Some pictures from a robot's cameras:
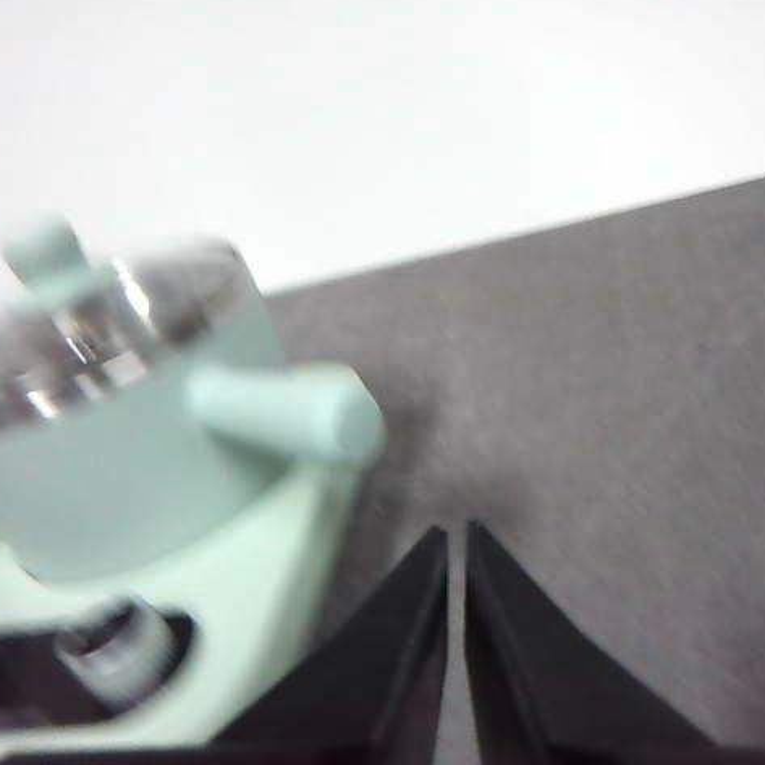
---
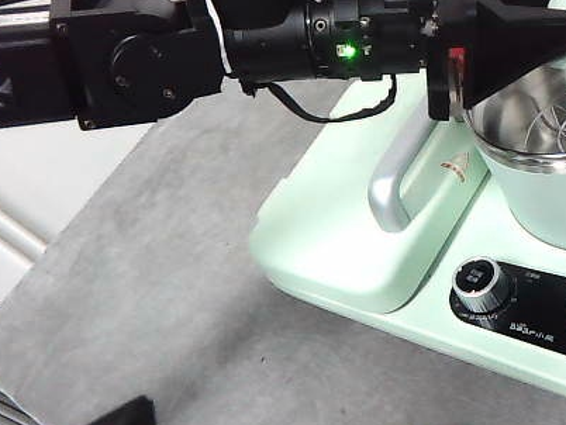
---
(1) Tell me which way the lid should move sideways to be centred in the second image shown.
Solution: Left.
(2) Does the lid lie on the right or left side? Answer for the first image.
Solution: Left.
